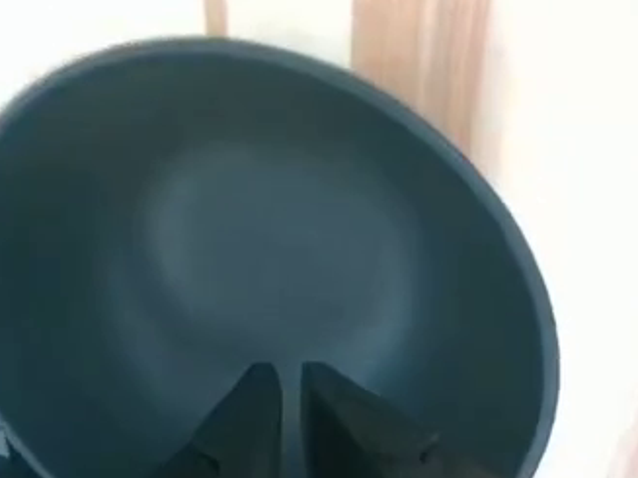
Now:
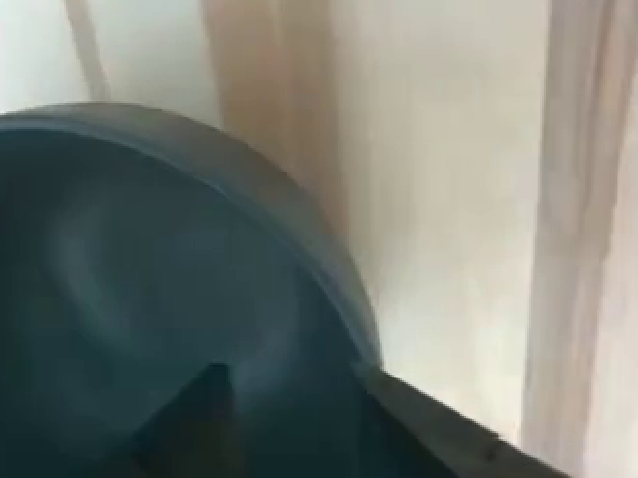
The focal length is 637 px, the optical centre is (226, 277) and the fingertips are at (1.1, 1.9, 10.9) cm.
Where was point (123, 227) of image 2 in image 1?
[229, 196]
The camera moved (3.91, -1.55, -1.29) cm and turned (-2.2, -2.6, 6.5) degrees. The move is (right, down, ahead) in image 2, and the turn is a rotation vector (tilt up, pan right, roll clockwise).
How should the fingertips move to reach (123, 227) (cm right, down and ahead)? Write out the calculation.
Match in image 1: (229, 196)
Lens distortion: small
Without the rotation = (229, 196) rotated by (2.2, 2.6, -6.5) degrees = (247, 170)
Shift in x = 247 − 123 = 124 px
Pixels from centre = 247 − 226 = 21 px
Depth = (focal length × move right − pixels from centre × move ahead) / shift = (637 × 3.91 − 21 × (-1.29)) / 124 = (2490.67 − (-27.09)) / 124 = 2517.76 / 124 = 20.3 cm
Right of the camera = (x − centre x) × depth / focal length = (123 − 226) × 20.3 / 637 = -3.3 cm
Down from the camera = (y − centre y) × depth / focal length = (227 − 277) × 20.3 / 637 = -1.6 cm
Offset = (right, down, depth) − fingertips = (-3.3, -1.6, 20.3) − (1.1, 1.9, 10.9) = (-4.4, -3.5, 9.4) cm
Between the fingers? no
